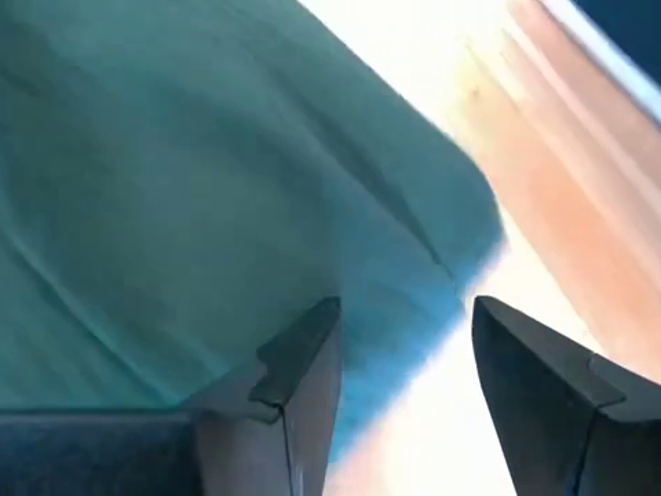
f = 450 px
From where this photo was taken, how far away is the surface at column 623, row 211, in cm? Round it. Answer in a sentence. The z-distance from the camera to the surface at column 623, row 211 is 22 cm.
The surface at column 623, row 211 from the surface at column 376, row 451, distance, in cm? Round it. Answer in a sentence. The straight-line distance between the surface at column 623, row 211 and the surface at column 376, row 451 is 18 cm.
I'd like the distance from the camera to the surface at column 591, row 170. Use cm. Round it. Answer in a sentence. The surface at column 591, row 170 lies at roughly 23 cm from the camera.
Kindly provide the distance between the surface at column 456, row 412 and the surface at column 590, row 19. Use cm. Round it. Answer in a sentence. The distance from the surface at column 456, row 412 to the surface at column 590, row 19 is 25 cm.
Less than 27 cm from the camera: is that where the surface at column 380, row 441 is? Yes.
Could you figure out which of the surface at column 653, row 155 and the surface at column 456, row 412 is farther away? Answer in a sentence. Comparing the surface at column 653, row 155 with the surface at column 456, row 412, the object at greater depth is the surface at column 653, row 155.
